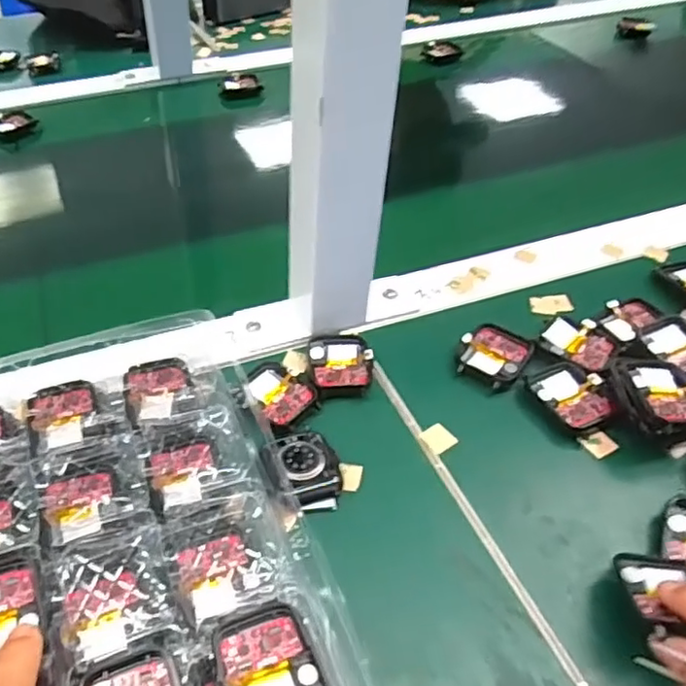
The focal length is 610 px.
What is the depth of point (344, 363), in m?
0.366
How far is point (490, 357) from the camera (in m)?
0.372
